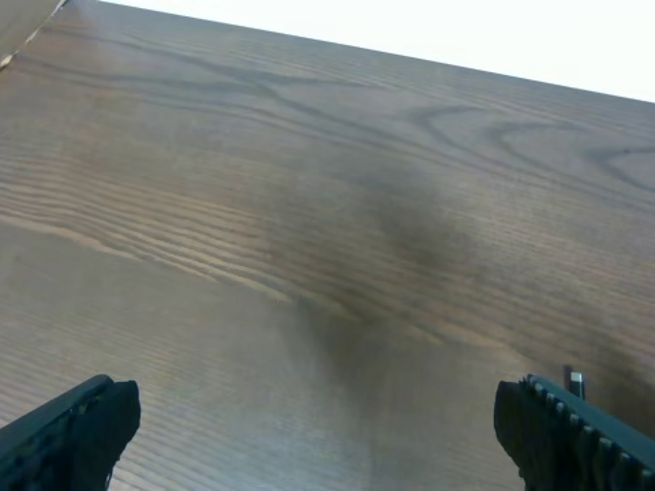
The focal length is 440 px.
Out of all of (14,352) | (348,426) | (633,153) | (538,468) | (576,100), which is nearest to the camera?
(538,468)

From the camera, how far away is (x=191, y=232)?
43.9cm

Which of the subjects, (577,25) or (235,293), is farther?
(577,25)

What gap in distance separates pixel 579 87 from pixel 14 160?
2.167ft

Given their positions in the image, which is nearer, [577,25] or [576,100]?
[577,25]

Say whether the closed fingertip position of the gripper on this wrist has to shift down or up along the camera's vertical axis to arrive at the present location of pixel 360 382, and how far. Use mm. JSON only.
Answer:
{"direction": "down", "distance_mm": 81}

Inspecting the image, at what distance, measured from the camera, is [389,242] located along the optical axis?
0.435 m

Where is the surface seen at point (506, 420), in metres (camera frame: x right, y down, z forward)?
(0.039, 0.038, 0.096)

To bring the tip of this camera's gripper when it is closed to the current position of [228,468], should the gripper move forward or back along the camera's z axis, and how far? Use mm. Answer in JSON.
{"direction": "forward", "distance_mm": 244}

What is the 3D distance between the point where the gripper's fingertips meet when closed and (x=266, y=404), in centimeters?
28.8

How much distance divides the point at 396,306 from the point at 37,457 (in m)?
0.355

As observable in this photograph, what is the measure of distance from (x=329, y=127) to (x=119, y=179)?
0.237 meters

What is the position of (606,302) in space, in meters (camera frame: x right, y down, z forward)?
(0.254, 0.052, 0.405)

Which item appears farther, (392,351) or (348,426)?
(392,351)

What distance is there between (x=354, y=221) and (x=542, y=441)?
370 mm

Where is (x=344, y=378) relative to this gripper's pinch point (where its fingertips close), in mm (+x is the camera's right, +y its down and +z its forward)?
(17, 78, 277)

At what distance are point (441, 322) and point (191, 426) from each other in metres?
0.228

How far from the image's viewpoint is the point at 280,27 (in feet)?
1.902

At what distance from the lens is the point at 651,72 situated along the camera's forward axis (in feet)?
1.626

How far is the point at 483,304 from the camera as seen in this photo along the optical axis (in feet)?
1.324

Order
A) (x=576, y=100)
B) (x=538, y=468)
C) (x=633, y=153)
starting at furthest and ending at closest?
(x=576, y=100), (x=633, y=153), (x=538, y=468)

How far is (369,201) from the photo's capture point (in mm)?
458

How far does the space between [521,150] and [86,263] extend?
1.535 feet

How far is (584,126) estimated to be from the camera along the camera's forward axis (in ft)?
1.662

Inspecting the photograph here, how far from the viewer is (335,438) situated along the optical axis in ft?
1.149

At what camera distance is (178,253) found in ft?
1.405

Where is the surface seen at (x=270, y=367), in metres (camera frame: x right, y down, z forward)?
(-0.048, 0.104, 0.377)
